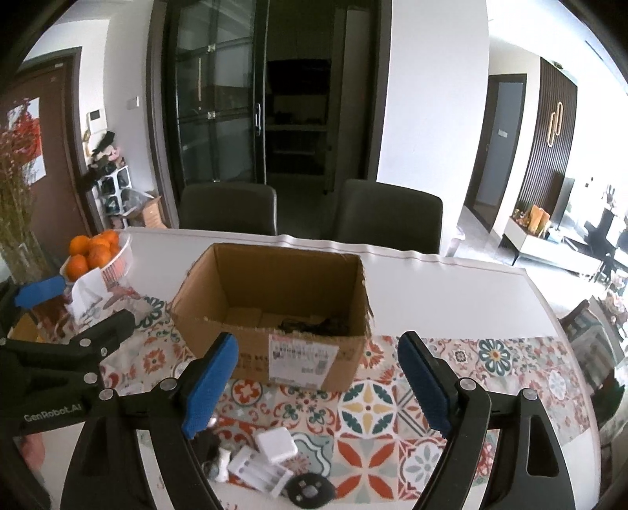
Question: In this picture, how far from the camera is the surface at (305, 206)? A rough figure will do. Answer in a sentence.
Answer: From the viewpoint of this photo, the surface at (305, 206) is 96 in away.

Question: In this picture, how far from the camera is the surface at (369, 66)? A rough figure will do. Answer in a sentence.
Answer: From the viewpoint of this photo, the surface at (369, 66) is 42 in away.

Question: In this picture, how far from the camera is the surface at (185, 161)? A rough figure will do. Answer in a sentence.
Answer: From the viewpoint of this photo, the surface at (185, 161) is 58 in away.

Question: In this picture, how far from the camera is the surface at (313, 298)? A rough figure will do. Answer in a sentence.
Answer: From the viewpoint of this photo, the surface at (313, 298) is 16 in away.

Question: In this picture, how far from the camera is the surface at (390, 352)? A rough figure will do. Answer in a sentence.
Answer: From the viewpoint of this photo, the surface at (390, 352) is 16 in away.

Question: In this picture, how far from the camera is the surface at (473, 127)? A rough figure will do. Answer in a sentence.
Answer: From the viewpoint of this photo, the surface at (473, 127) is 40 in away.

